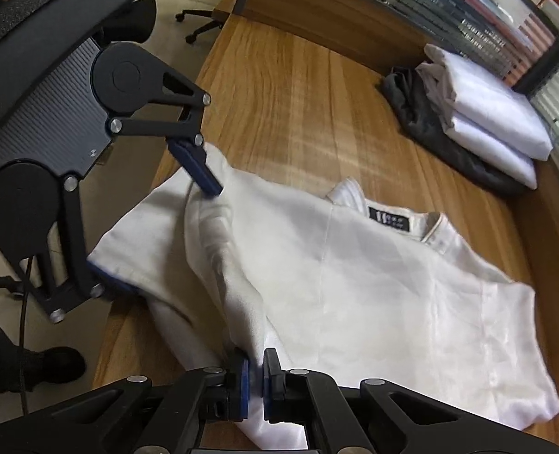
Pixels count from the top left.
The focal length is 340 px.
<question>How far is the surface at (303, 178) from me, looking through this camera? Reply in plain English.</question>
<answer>From where the picture was taken, the surface at (303, 178) is about 359 mm away.</answer>
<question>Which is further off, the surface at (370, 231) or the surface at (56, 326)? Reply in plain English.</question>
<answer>Between the surface at (370, 231) and the surface at (56, 326), the object deeper in the scene is the surface at (56, 326).</answer>
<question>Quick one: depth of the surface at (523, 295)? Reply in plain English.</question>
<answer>From the look of it, the surface at (523, 295) is 391 mm from the camera.</answer>
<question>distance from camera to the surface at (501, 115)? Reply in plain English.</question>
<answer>In this image, the depth of the surface at (501, 115) is roughly 485 mm.</answer>
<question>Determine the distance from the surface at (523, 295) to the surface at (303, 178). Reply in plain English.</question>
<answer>The surface at (303, 178) lies at a distance from the surface at (523, 295) of about 350 mm.</answer>
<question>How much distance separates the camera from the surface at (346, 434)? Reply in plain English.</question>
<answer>From the look of it, the surface at (346, 434) is 60 mm from the camera.</answer>
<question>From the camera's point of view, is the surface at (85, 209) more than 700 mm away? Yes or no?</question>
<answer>yes</answer>
